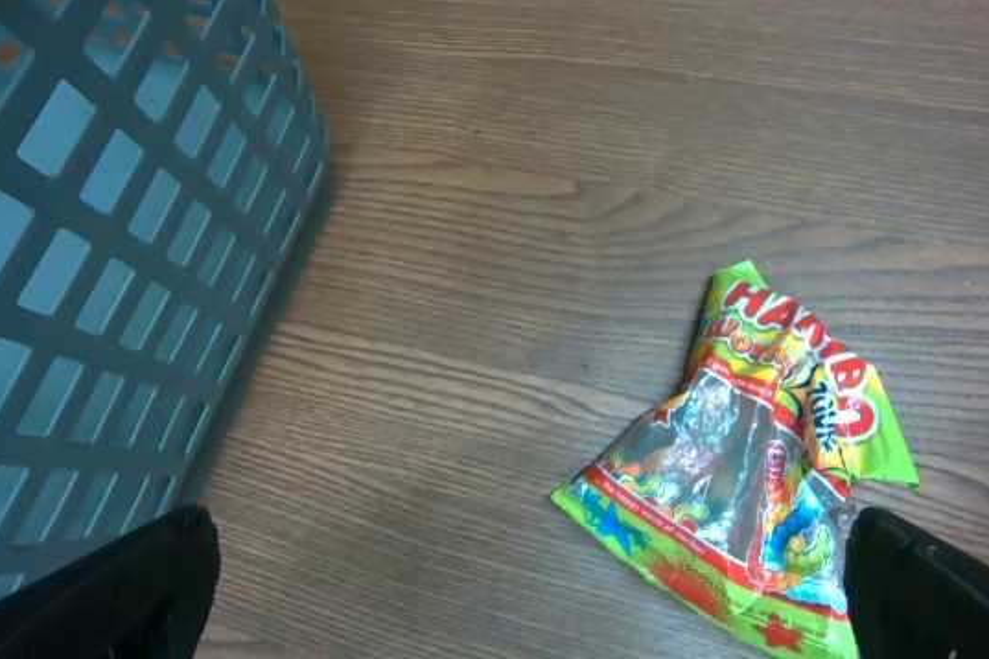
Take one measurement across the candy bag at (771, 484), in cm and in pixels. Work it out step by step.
Physical size ≈ 13.4 cm
Opposite edges: (685, 600), (864, 361)
Size in the image = √((864 - 685)² + (600 - 361)²) = 299 px
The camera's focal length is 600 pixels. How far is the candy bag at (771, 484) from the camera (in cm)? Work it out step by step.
Depth = focal length · physical size / size in the image = 600 · 13.4 / 299 = 26.9 cm
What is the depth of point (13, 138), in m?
0.159
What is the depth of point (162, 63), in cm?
19.9
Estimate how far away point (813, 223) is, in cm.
34.0
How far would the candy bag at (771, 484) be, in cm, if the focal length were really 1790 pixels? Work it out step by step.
Depth = focal length · physical size / size in the image = 1790 · 13.4 / 299 = 80.2 cm
